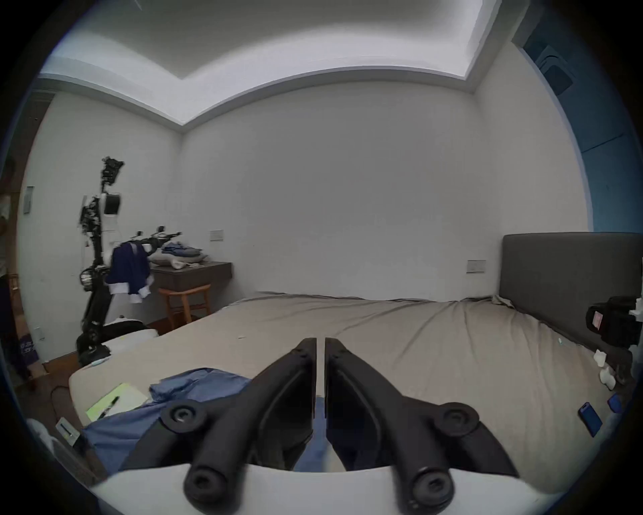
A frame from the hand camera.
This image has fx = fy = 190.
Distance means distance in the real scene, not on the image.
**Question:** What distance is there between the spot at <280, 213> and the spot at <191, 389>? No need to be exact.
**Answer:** About 4 feet.

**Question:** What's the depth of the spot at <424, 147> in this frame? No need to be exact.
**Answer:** About 4 feet.

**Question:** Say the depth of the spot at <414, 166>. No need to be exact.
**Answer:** About 4 feet.

